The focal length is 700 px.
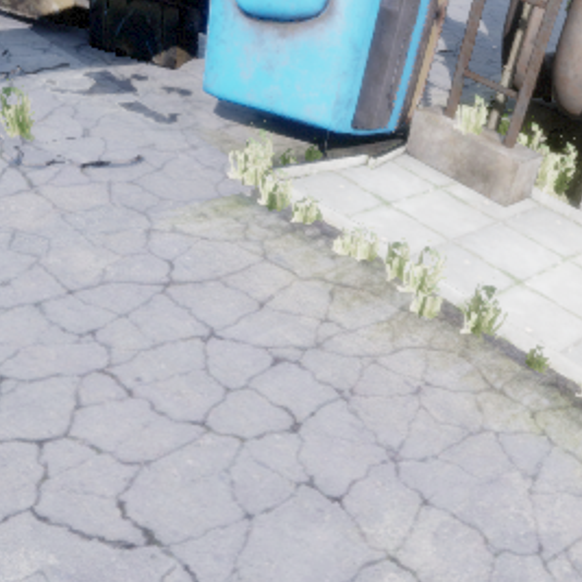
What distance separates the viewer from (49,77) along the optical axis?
10568mm

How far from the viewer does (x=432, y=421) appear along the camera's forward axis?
216 inches

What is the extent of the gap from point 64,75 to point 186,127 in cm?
211

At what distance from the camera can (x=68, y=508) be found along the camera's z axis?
4414 mm

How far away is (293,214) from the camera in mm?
8061

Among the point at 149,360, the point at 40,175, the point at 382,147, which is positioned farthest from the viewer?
the point at 382,147

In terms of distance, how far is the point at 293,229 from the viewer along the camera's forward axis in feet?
25.9

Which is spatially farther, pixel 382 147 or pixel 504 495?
pixel 382 147

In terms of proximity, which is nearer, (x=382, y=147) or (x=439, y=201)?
(x=439, y=201)

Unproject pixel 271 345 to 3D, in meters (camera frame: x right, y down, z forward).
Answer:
(-0.15, 0.51, 6.10)

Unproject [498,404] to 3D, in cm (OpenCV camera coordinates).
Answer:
(179, 98, 576)

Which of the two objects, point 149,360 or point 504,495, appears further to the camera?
point 149,360

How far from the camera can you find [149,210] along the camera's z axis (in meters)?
7.83

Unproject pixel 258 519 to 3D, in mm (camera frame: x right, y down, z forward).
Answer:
(-211, 1527, 4472)

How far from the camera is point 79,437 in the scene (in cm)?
496

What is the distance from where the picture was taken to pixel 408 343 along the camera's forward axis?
6.36 meters

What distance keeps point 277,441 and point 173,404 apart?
85cm

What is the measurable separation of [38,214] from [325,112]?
3.47 meters

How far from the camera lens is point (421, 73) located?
10.6 m

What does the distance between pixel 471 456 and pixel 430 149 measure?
222 inches

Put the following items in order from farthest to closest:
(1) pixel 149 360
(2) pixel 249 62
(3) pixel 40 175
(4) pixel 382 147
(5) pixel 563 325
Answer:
(4) pixel 382 147 → (2) pixel 249 62 → (3) pixel 40 175 → (5) pixel 563 325 → (1) pixel 149 360

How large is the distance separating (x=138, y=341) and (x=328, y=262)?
2.31 m

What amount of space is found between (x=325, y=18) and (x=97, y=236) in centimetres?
357
